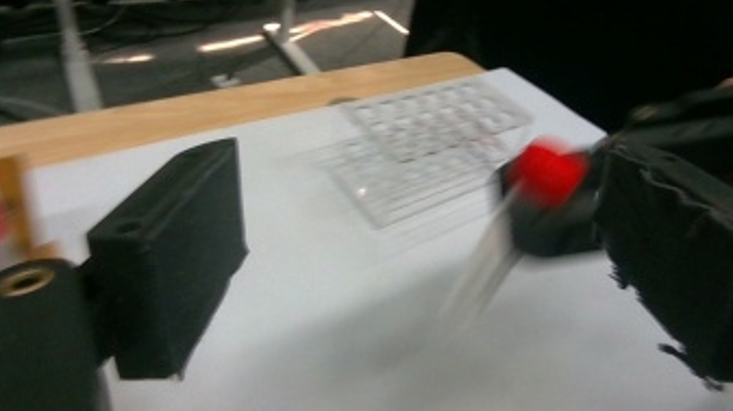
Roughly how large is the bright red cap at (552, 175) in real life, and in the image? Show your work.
True span: about 2.0 cm
Edges: (522, 153), (573, 190)
Span in the image = sqrt((573 - 522)^2 + (190 - 153)^2) = 63 px
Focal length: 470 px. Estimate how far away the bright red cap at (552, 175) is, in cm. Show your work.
Depth = focal length * true span / span in the image = 470 * 2.0 / 63 = 14.9 cm
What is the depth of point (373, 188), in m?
0.415
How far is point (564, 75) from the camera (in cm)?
128.5
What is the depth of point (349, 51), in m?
2.015
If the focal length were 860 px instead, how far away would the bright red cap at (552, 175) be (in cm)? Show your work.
Depth = focal length * true span / span in the image = 860 * 2.0 / 63 = 27.3 cm
